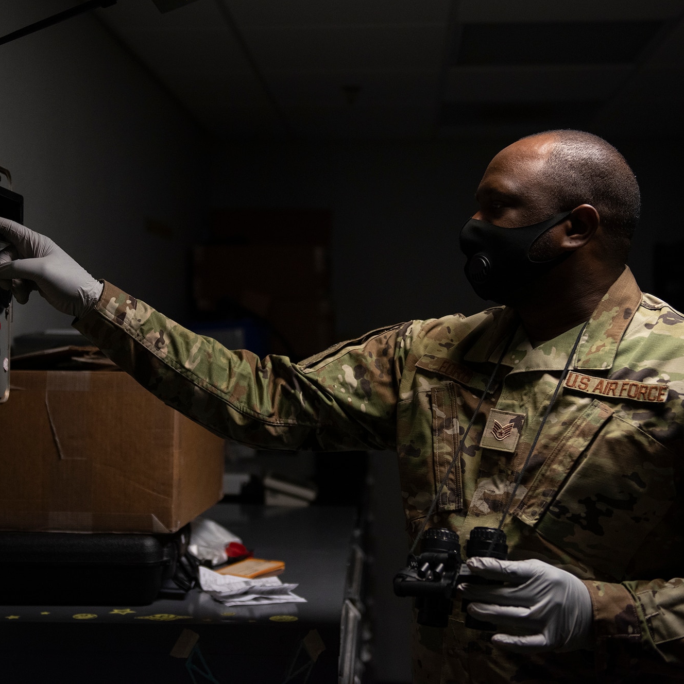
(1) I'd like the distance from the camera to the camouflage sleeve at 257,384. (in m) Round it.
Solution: 1.7
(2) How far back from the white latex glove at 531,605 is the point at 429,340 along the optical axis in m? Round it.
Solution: 0.3
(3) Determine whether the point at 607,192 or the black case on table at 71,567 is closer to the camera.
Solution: point at 607,192
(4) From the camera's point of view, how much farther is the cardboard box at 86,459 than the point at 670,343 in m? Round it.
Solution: 0.4
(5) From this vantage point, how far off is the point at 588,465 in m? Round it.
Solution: 1.5
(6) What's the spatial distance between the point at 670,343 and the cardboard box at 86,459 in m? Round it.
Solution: 1.0
